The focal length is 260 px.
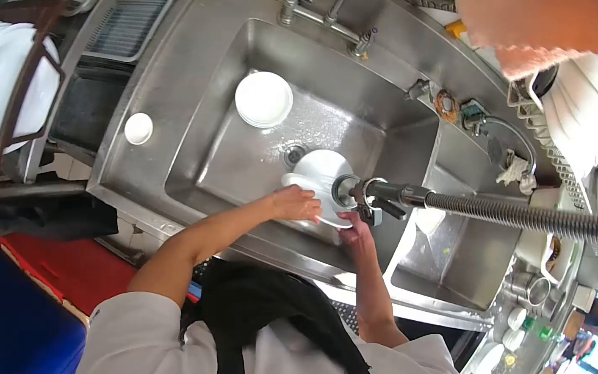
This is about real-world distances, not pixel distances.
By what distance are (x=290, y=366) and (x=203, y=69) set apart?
24.84 inches

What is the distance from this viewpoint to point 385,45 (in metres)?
0.609

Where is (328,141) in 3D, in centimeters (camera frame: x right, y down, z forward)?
(11.6, -17.7, 101.3)

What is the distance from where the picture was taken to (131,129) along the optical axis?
508mm

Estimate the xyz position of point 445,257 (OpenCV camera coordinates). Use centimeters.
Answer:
(75.7, 35.4, 113.8)

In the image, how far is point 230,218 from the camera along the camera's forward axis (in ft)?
1.564

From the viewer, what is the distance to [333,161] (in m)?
0.931

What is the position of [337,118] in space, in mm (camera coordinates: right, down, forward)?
(158, -271, 1008)

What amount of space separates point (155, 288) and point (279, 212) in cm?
33.8

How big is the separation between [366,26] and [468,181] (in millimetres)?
931

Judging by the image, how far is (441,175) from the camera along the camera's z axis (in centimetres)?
112.5

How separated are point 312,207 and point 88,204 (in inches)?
23.13

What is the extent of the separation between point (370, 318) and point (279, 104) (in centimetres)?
69.2

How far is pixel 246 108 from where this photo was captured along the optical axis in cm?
82.6

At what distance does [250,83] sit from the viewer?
821 mm

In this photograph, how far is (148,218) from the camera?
1.718 feet

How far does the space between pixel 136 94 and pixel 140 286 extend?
0.483m

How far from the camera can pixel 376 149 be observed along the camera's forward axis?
101.3 centimetres
